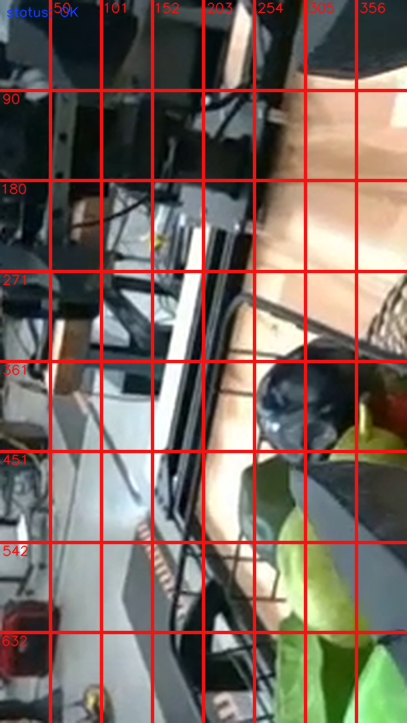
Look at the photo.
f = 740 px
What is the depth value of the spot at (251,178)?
68.9 cm
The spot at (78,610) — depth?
445.5 cm
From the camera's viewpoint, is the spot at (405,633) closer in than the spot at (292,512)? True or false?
true
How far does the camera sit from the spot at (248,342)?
70.2 cm
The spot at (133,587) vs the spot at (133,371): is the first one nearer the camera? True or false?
false
